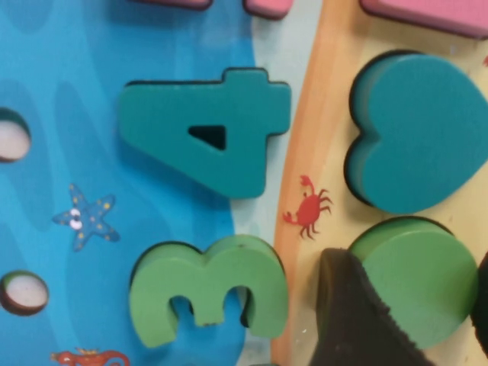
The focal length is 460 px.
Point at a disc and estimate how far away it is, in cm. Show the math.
Position in the image: (418, 278)
Opposite edges: (389, 219), (458, 326)
Size in pixels = sqrt((458 - 389)**2 + (326 - 219)**2) = 127 px
Real size ~ 3.3 cm
Depth = focal length * real size / size in pixels = 460 * 3.3 / 127 = 12.0 cm
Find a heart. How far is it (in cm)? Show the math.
Position in the image: (421, 130)
Opposite edges: (412, 213), (424, 54)
Size in pixels = sqrt((424 - 412)**2 + (213 - 54)**2) = 159 px
Real size ~ 3.5 cm
Depth = focal length * real size / size in pixels = 460 * 3.5 / 159 = 10.1 cm
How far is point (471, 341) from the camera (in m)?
0.129
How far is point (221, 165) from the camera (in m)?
0.100
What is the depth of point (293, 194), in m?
0.110
